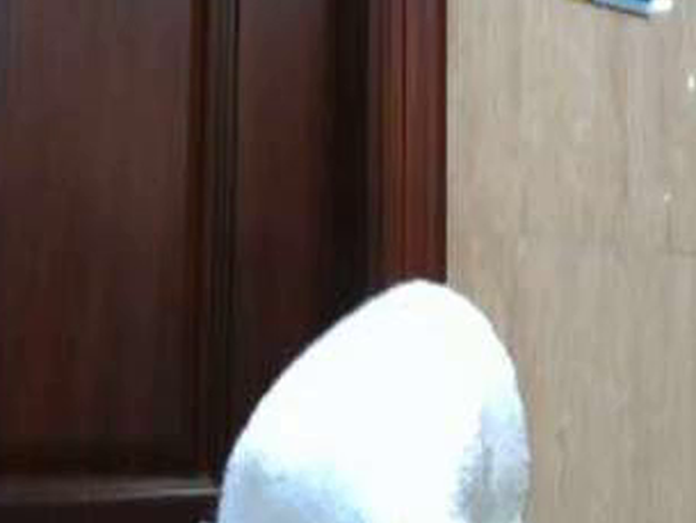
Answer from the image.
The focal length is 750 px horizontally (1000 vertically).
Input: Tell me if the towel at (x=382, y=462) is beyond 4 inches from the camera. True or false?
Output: true
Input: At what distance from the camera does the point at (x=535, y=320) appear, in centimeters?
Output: I'd estimate 78.4 centimeters.
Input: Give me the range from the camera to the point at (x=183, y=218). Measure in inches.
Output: Its depth is about 30.6 inches.
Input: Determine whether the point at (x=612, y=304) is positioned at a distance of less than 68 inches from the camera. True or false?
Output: true
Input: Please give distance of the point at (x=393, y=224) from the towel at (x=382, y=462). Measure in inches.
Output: ~20.8 inches
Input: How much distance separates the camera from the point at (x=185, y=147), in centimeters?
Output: About 78.6 centimeters.
